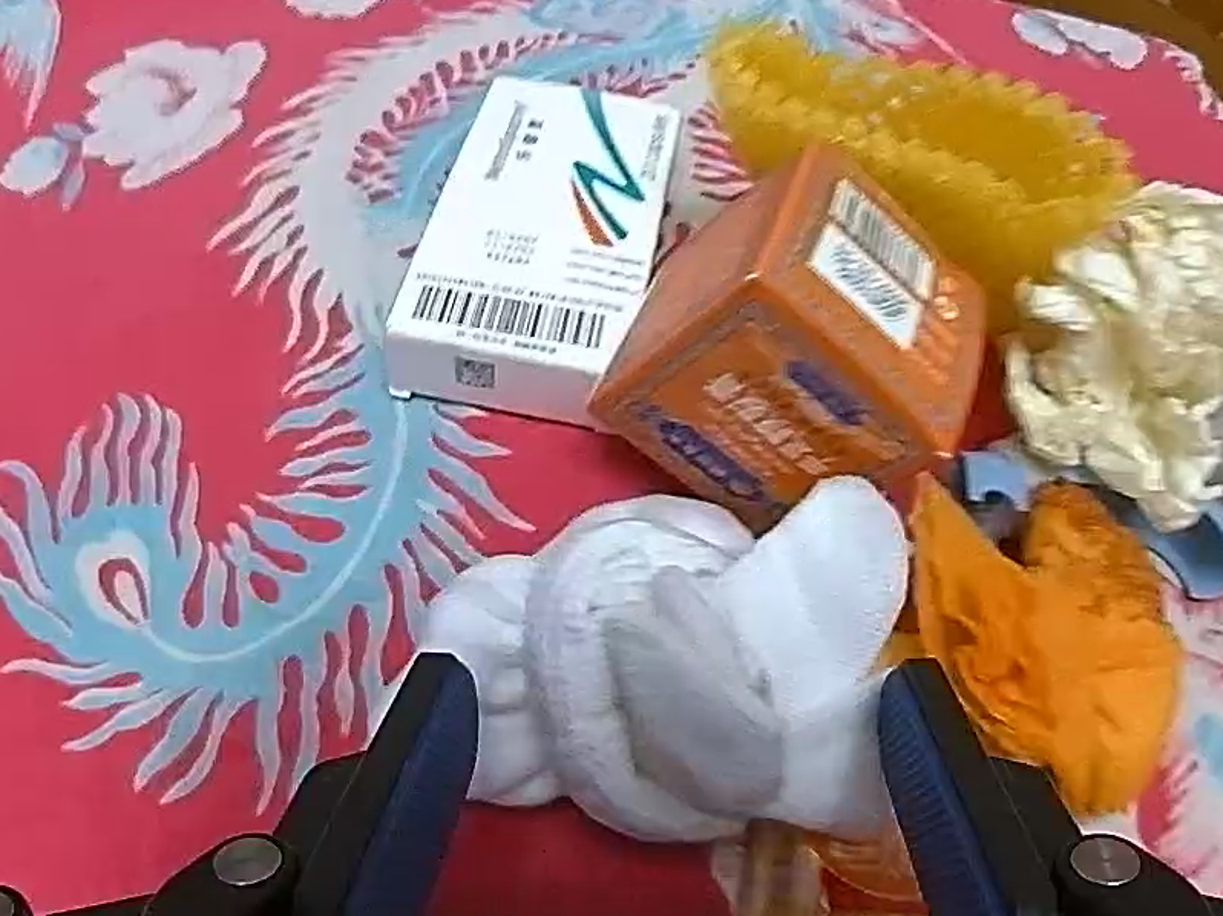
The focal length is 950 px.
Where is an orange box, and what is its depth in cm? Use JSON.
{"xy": [799, 336], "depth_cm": 13.8}
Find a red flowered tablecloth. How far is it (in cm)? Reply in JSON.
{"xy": [65, 366], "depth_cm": 18.0}
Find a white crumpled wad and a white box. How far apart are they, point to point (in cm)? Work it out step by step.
White crumpled wad: at (693, 657), depth ≈ 11.9 cm
White box: at (540, 244), depth ≈ 19.3 cm
Gap across the image ≈ 7.5 cm
Depth gap = 19.3 - 11.9 = 7.4 cm
Distance = √(gap across the image² + depth gap²) = √(7.5² + 7.4²) = 10.5 cm
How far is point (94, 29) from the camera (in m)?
0.255
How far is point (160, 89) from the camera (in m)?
0.239
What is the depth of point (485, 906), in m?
0.135
